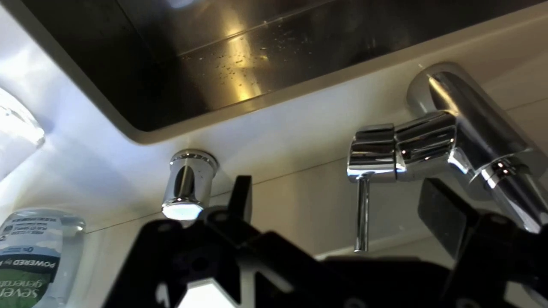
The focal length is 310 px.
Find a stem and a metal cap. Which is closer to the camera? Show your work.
Stem: at (479, 111), depth ≈ 23.2 cm
Metal cap: at (189, 182), depth ≈ 29.0 cm
Depths: 23.2 < 29.0
Closer to the camera: stem
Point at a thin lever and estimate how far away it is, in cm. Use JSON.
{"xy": [362, 218], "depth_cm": 23.3}
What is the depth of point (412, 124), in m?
0.247
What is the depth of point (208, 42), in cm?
40.1
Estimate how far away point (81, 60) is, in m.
0.258
